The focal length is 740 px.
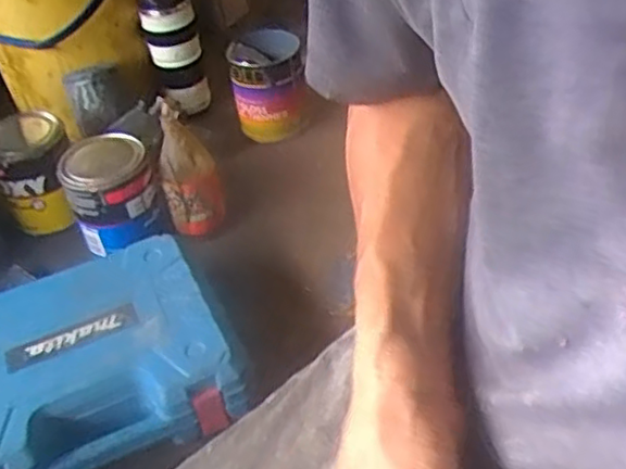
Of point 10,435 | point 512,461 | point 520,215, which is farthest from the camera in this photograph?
point 10,435

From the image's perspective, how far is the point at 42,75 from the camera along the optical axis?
104.3 centimetres

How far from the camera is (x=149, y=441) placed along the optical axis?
67.5 cm

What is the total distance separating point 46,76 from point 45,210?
0.22 metres

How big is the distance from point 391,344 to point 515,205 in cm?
9.4

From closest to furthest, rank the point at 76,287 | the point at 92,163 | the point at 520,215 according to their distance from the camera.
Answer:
the point at 520,215 < the point at 76,287 < the point at 92,163

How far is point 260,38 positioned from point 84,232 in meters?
0.37

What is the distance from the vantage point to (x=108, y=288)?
0.78 meters

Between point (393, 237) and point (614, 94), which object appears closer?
point (614, 94)

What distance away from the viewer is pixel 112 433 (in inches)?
26.22

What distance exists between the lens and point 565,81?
23.7 centimetres

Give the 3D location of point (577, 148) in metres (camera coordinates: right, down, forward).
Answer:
(0.089, -0.029, 0.247)

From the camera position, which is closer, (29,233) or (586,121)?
(586,121)

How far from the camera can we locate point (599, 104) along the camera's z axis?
225 millimetres

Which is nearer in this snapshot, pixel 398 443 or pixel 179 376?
pixel 398 443

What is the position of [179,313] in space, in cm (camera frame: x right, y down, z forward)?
(-12.9, 7.7, 72.9)

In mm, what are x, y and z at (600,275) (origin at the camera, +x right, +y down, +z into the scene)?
(107, 15, 273)

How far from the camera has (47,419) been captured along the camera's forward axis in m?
0.66

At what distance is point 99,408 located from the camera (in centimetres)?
67.3

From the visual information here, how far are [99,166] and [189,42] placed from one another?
0.30 metres

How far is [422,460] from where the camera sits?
0.30 meters

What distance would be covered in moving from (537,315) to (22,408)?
0.51 m

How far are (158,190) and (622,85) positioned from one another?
0.72 metres
